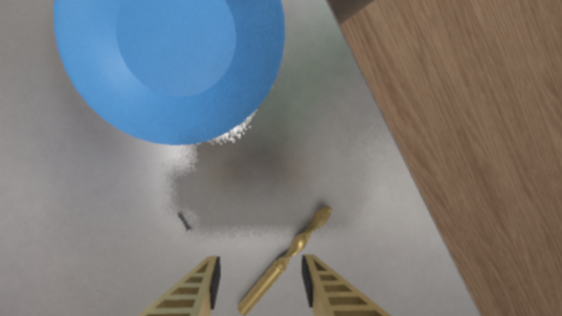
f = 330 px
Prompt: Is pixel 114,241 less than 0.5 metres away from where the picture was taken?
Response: yes

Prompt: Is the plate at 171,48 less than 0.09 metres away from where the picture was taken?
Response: no

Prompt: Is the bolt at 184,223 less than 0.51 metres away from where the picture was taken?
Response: yes

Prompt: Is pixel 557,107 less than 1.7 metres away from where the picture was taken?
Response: yes

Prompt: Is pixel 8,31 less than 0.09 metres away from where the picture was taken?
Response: no

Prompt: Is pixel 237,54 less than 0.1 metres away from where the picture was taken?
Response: no

